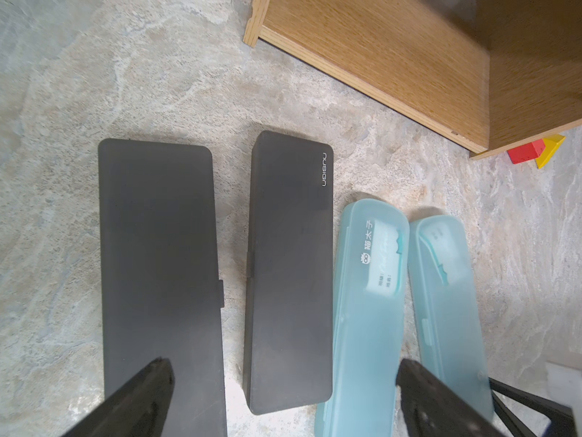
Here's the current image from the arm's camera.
The depth at the branded matte black rectangular case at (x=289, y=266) is 19.0 centimetres.
To line the gripper up with the branded matte black rectangular case, it needs to move 0.2 centimetres to the right.
